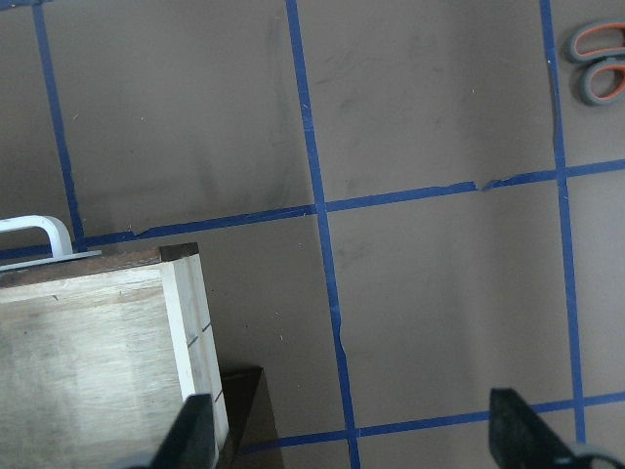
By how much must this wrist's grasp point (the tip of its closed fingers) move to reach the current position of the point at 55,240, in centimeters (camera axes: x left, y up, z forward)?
(18.4, 5.5, 14.0)

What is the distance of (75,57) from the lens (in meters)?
0.436

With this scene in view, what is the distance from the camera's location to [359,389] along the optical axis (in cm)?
47.2

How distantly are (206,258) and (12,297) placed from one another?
182mm

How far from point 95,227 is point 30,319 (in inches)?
5.34

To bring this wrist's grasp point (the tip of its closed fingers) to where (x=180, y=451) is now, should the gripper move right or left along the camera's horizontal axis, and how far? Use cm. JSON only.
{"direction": "left", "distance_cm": 4.5}

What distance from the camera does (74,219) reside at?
0.455 m

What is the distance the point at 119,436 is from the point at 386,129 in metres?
0.350

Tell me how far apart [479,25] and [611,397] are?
40.1cm

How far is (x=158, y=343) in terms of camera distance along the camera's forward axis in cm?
34.0

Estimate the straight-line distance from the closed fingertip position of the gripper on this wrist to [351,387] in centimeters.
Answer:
32.9

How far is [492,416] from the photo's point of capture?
0.469 feet

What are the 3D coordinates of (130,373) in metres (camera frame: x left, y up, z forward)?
(0.138, -0.104, 0.341)

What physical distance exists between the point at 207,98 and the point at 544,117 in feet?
1.072

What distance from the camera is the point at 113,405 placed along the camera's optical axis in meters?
0.343

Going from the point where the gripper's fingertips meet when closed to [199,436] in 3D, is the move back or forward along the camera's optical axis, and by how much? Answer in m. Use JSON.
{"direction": "back", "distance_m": 0.032}

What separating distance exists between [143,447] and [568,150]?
46.1 centimetres

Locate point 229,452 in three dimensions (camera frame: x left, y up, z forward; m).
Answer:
(0.059, -0.151, 0.316)

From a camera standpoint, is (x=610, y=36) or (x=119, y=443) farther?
(x=610, y=36)

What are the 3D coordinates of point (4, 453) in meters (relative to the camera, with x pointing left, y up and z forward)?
(0.238, -0.167, 0.345)

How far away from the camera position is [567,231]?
451 mm

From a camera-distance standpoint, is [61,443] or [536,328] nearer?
[61,443]

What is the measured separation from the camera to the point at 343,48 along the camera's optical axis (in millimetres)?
432

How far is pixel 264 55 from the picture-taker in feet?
1.424

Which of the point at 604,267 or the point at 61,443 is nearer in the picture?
the point at 61,443
